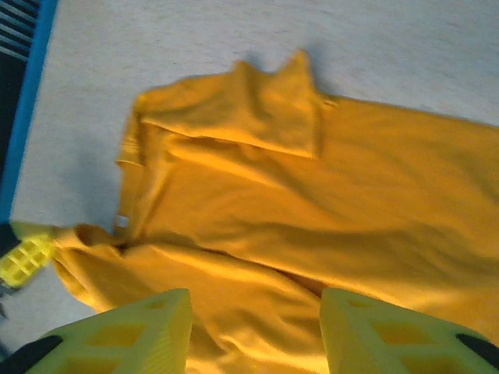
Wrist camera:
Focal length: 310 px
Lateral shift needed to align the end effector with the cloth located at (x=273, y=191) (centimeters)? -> The left/right displacement of the cloth located at (x=273, y=191) relative to the tool tip is 2.0 cm right.
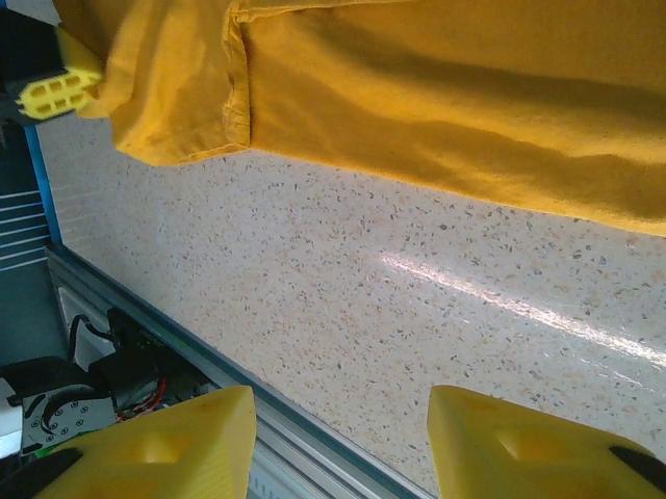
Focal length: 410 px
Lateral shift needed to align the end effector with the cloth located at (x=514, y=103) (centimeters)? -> The left/right displacement of the cloth located at (x=514, y=103) relative to the tool tip is 7.3 cm right.
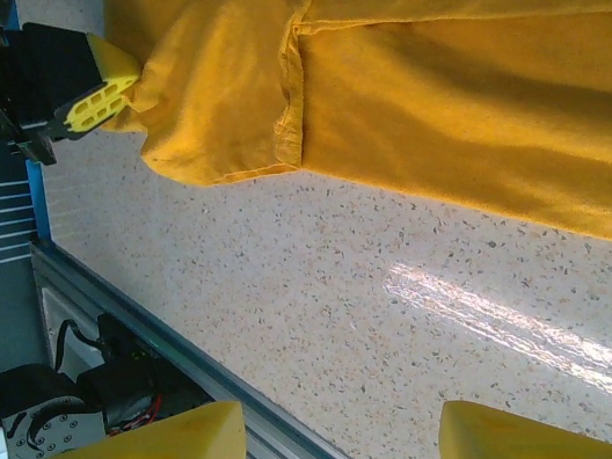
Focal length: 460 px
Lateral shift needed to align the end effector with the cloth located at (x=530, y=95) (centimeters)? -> The left/right displacement of the cloth located at (x=530, y=95) relative to the tool tip is 7.9 cm right.
